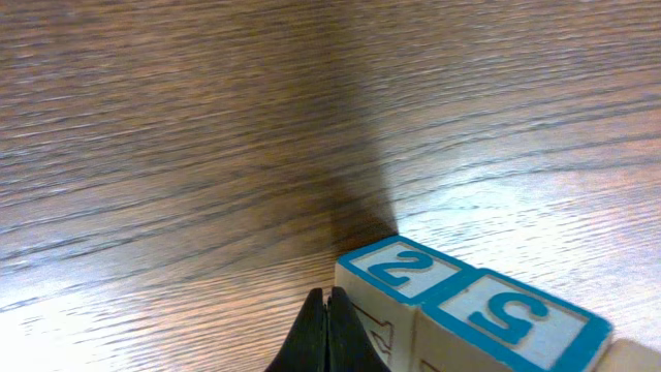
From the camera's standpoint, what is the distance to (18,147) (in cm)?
8.2

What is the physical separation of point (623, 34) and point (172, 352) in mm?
187

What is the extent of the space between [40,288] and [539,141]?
0.538 ft

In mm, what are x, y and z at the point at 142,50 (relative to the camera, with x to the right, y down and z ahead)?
(-47, -34, 83)

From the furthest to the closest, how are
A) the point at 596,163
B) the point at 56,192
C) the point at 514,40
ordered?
the point at 596,163 → the point at 514,40 → the point at 56,192

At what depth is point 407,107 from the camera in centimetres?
10.4

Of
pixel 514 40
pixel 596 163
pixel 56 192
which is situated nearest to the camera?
pixel 56 192

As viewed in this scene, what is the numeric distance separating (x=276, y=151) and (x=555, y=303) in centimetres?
7.9

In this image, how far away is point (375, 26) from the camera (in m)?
0.096

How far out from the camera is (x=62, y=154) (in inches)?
3.35

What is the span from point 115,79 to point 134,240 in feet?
0.143

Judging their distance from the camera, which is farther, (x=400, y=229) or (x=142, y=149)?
(x=400, y=229)

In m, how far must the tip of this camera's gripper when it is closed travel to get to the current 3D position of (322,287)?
0.018

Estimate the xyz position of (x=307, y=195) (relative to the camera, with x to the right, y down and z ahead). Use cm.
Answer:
(-0.7, 0.3, 10.4)

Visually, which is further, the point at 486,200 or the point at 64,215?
the point at 486,200

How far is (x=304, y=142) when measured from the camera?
0.099m

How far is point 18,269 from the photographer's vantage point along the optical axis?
0.089 metres

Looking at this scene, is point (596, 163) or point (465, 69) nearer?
point (465, 69)

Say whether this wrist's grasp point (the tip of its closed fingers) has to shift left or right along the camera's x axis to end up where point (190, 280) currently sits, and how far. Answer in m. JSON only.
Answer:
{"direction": "left", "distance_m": 0.042}

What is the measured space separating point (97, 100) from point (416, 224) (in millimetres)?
100

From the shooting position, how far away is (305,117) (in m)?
0.097

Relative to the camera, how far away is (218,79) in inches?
3.51

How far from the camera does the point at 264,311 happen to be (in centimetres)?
11.0

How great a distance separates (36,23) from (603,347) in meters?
0.139

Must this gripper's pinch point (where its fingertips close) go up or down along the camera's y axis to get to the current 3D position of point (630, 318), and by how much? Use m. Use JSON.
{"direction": "down", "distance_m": 0.030}

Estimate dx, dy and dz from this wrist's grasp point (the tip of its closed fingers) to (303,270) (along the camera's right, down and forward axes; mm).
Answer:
(-8, -7, 14)

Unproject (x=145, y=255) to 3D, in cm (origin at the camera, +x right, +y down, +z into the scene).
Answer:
(-5.4, 2.0, 9.6)
